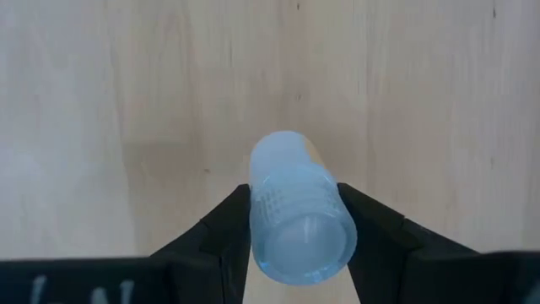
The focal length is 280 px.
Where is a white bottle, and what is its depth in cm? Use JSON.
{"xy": [300, 219], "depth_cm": 7.7}
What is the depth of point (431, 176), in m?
0.157
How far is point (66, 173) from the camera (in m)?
0.169
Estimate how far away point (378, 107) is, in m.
0.153
